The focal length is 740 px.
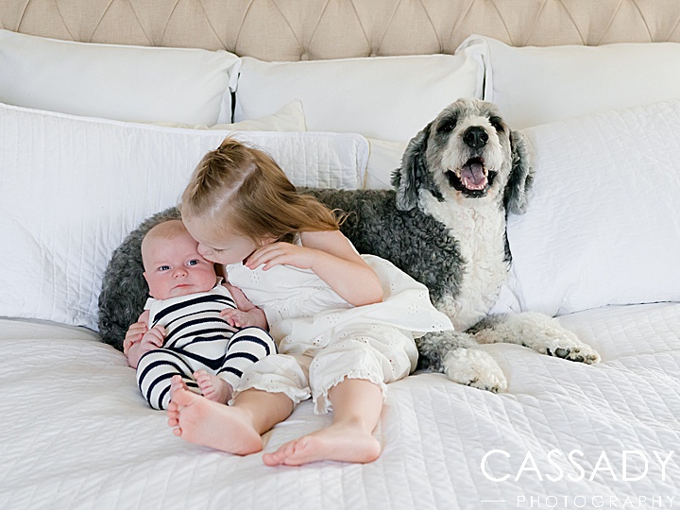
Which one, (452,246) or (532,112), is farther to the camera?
(532,112)

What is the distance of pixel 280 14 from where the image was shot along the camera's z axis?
232 centimetres

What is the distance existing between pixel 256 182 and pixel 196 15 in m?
1.05

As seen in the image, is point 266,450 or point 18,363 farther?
point 18,363

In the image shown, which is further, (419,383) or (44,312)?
(44,312)

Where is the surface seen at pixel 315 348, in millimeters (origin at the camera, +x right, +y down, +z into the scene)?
(-48, 185, 1464)

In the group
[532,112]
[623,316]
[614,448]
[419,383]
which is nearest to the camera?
[614,448]

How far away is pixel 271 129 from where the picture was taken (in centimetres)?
203

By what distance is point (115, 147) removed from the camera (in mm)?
1783

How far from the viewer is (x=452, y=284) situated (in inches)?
66.5

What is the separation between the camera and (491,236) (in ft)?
5.71

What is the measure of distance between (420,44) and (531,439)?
158cm

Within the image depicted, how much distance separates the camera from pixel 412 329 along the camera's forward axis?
1499 millimetres

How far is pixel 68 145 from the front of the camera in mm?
1740

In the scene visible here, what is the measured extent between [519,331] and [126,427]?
890 mm

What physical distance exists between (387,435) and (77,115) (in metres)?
1.31

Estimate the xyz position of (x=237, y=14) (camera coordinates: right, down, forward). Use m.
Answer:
(-0.32, -0.76, 2.31)

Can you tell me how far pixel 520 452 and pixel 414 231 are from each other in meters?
0.76

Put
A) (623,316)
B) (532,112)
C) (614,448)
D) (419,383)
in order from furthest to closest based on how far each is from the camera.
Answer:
1. (532,112)
2. (623,316)
3. (419,383)
4. (614,448)

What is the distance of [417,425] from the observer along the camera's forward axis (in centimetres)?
114

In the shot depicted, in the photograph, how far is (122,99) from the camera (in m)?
2.06

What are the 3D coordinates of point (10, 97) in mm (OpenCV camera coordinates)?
(-930, -444, 2071)

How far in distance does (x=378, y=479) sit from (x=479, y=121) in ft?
3.00
